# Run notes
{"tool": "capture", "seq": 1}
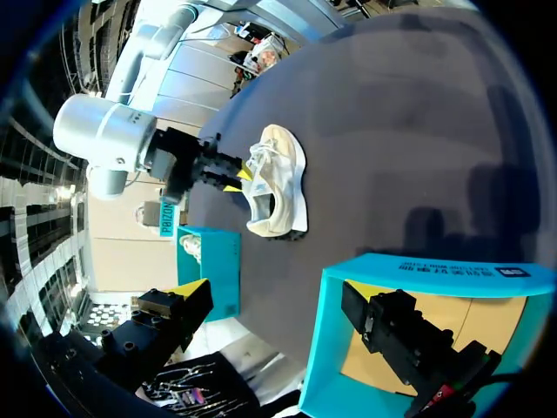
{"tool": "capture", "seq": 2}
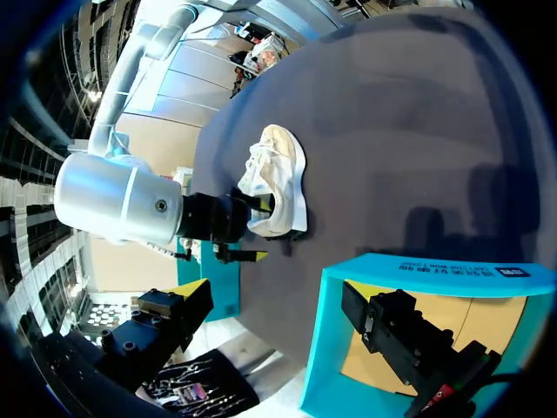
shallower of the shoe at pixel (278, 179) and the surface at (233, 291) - the shoe at pixel (278, 179)
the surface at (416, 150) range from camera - 230mm
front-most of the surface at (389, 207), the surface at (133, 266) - the surface at (389, 207)
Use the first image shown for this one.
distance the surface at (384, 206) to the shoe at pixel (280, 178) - 206mm
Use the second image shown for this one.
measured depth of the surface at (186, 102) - 1884mm
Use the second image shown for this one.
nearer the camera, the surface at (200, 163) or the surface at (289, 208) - the surface at (289, 208)
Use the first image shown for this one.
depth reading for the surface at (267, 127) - 430mm
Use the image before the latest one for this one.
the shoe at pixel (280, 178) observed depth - 366mm
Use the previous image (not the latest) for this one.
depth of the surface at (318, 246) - 373mm
